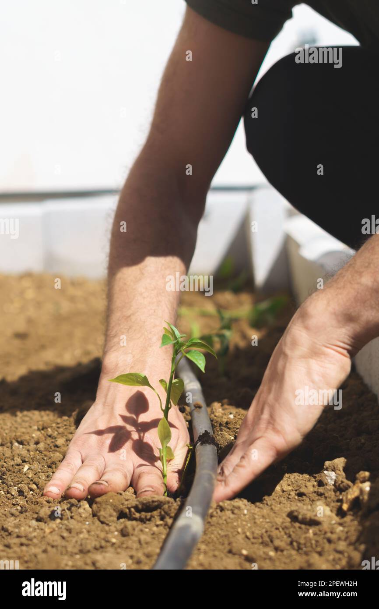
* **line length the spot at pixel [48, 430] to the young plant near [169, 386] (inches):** 7.3
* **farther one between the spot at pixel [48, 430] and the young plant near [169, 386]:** spot at pixel [48, 430]
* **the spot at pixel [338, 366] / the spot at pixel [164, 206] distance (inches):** 12.7
